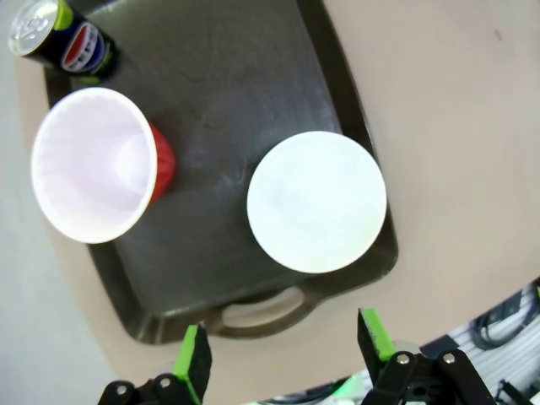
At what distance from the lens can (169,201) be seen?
28.7cm

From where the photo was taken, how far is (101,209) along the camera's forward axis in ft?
0.763

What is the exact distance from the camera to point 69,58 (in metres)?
0.193

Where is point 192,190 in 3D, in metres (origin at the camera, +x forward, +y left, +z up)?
(0.286, 0.067, 0.018)

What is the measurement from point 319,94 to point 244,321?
23.9 centimetres

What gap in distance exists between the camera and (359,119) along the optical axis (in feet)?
0.867

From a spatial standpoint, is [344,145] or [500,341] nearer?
[344,145]

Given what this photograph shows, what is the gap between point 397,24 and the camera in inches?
10.53

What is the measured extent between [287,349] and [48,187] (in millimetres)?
284

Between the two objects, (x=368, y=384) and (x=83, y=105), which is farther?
(x=368, y=384)

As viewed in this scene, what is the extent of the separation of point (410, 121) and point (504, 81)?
0.162 m

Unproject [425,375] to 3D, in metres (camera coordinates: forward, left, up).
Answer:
(0.082, -0.054, -0.056)

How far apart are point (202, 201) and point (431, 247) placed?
0.252 m

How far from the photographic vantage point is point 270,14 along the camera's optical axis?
260 millimetres

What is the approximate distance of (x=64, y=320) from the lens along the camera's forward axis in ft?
0.985

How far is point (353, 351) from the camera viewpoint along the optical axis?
325 millimetres

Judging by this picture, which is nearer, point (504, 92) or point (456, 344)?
point (504, 92)

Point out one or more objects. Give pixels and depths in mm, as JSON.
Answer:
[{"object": "tray", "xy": [229, 101], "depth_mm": 274}]
